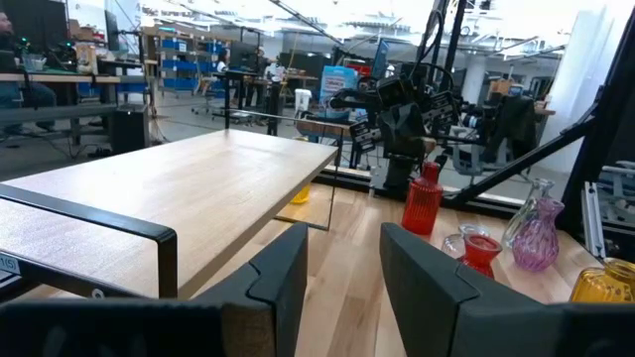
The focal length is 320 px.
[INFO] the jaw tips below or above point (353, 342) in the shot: above
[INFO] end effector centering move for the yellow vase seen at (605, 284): right 0.217 m and down 0.107 m
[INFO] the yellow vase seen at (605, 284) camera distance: 0.252 m
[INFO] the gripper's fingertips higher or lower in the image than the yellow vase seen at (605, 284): higher
